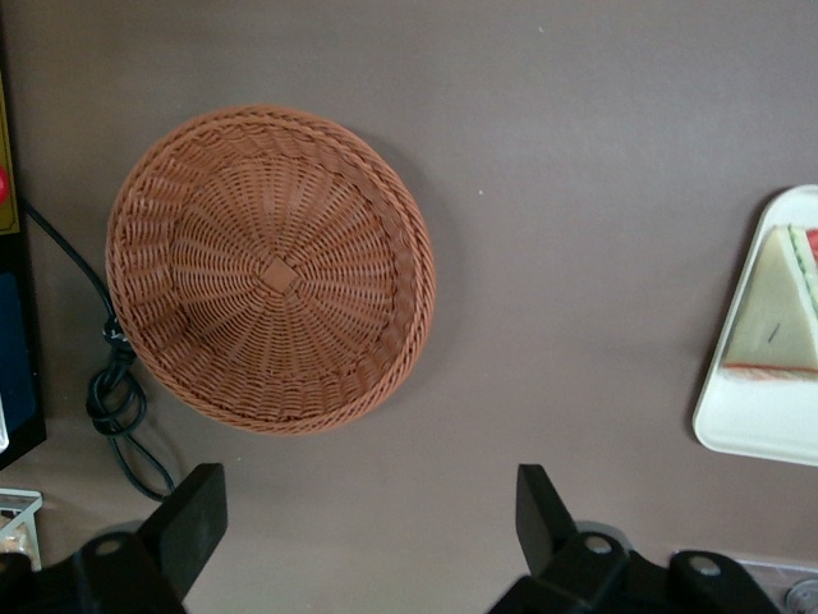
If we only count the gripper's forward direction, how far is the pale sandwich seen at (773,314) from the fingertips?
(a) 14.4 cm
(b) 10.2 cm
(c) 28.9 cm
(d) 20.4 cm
c
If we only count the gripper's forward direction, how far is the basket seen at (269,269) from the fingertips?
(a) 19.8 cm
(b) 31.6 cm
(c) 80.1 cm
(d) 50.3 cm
b
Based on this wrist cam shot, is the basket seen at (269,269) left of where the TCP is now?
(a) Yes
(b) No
a
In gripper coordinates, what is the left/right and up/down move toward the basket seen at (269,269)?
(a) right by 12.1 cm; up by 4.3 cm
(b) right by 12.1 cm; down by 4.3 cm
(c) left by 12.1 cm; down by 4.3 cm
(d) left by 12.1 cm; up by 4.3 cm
d
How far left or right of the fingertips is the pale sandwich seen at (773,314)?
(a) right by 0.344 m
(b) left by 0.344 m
a
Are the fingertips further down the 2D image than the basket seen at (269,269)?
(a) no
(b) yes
b
